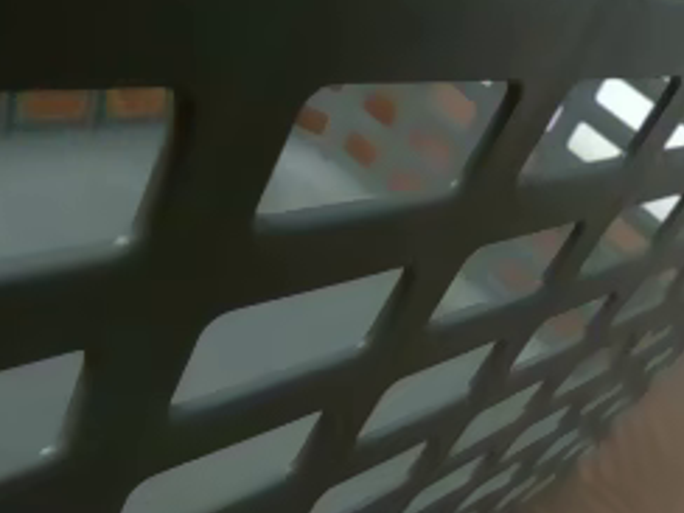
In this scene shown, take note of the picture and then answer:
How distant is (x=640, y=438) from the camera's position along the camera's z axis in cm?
42.9

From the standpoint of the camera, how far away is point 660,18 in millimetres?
111

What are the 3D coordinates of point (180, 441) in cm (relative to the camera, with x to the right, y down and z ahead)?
(-1.7, 2.0, 10.1)

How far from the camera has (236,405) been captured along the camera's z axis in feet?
0.346

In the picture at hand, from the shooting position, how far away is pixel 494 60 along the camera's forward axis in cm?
9.3

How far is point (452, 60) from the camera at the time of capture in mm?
88

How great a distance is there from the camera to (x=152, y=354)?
0.088m

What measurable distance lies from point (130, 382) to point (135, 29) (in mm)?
36

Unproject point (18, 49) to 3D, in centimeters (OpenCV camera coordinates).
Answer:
(-1.9, -1.2, 6.0)

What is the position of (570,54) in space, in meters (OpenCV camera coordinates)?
(0.026, -0.023, 0.102)

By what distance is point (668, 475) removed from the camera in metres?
0.410

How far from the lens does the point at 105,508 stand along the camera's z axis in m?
0.101

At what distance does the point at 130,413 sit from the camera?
0.092 m
